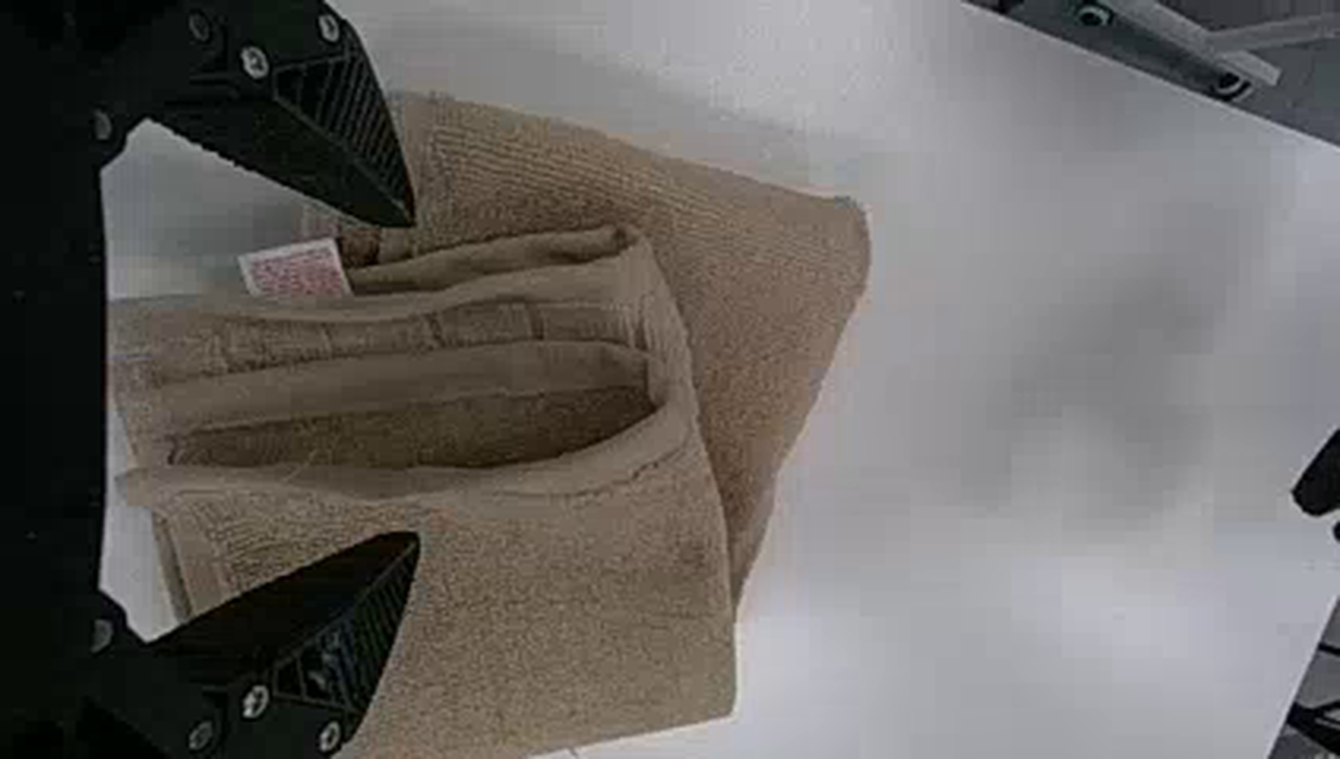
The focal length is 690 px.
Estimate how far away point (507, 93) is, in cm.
21.8
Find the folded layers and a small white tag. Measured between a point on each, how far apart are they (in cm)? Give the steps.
Folded layers: pixel (523, 393), depth ≈ 22.1 cm
Small white tag: pixel (295, 270), depth ≈ 19.5 cm
Offset in the image plane ≈ 7.0 cm
Depth offset = 22.1 − 19.5 = 2.6 cm
Straight-line distance = √(offset in the image plane² + depth offset²) = √(7.0² + 2.6²) = 7.5 cm
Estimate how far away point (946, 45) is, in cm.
27.1
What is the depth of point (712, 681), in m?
0.257
